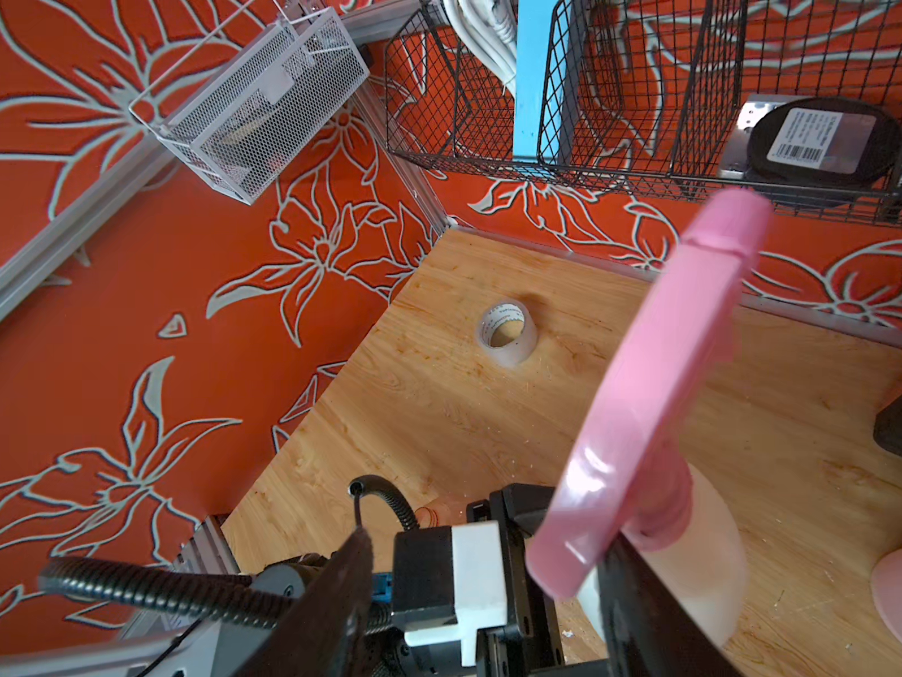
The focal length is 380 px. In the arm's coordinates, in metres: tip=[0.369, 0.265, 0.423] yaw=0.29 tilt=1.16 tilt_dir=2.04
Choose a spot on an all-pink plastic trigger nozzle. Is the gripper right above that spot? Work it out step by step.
All-pink plastic trigger nozzle: pixel (624, 488)
Where the gripper would land: (640, 624)
Error right in the picture ~ 0.036 m, ignoring height (the point only appears left of the landing spot because of the viewpoint)
Error up in the picture ~ 0.005 m
Picture right, in the arm's axes = (cos(yaw), sin(yaw)) = (cos(0.29), sin(0.29)) = (0.958, 0.286)
Picture up, in the arm's axes = (-sin(yaw), cos(yaw)) = (-0.286, 0.958)
Move = error right * picture right + error up * picture up = 0.036 * (0.958, 0.286) + 0.005 * (-0.286, 0.958) = (0.033, 0.015) m
Goal = tip + move = (0.369, 0.265) + (0.033, 0.015) = (0.402, 0.280) m
Length of the move = sqrt(0.033**2 + 0.015**2) = 0.036 m
Lined up (within 0.02 m)? 0.036 >= 0.02, so no
